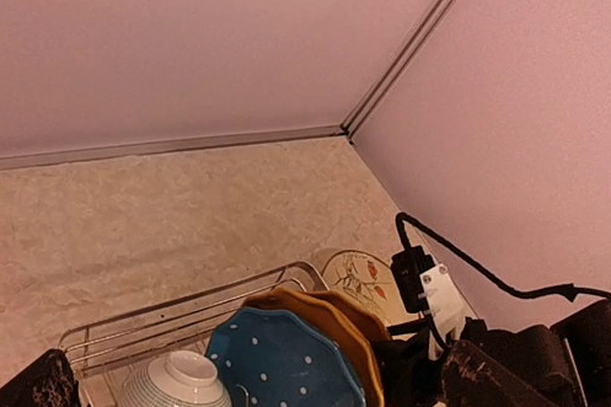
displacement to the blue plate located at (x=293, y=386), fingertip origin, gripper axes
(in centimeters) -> 3.7 right, 25.8 down and 16.9 forward
